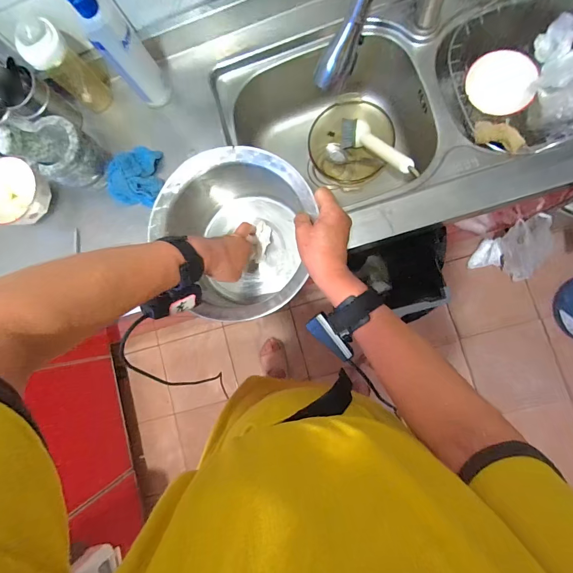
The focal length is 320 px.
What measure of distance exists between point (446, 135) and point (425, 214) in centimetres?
14.8

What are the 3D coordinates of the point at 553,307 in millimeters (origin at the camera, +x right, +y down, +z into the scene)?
(929, 73, 1132)

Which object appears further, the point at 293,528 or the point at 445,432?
the point at 445,432

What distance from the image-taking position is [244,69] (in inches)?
24.46

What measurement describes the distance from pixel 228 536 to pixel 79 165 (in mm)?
607

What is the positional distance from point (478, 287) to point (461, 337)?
0.632ft

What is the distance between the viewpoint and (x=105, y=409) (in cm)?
120.9

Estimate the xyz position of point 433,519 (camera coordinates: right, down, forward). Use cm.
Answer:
(9.5, 15.0, 21.0)

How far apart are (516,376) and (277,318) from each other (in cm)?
88.3

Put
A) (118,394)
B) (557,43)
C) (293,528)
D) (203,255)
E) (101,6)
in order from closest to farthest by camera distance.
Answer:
(293,528) → (203,255) → (101,6) → (557,43) → (118,394)

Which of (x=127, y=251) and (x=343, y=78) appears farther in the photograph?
(x=343, y=78)

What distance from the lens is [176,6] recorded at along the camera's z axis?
56.8 centimetres

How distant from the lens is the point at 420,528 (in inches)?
8.09

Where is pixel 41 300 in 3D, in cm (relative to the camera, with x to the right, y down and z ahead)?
(-17.4, 1.0, 23.0)

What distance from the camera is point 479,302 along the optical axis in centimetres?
118.1

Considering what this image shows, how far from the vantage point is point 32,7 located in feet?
1.653

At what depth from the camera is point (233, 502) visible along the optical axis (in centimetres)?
22.4

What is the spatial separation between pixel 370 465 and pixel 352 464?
0.014 metres

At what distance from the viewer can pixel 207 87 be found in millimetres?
611

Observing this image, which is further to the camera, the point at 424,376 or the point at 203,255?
the point at 203,255

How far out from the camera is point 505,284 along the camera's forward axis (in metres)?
1.153

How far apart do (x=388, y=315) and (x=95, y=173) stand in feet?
1.935

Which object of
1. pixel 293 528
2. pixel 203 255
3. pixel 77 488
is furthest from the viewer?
pixel 77 488
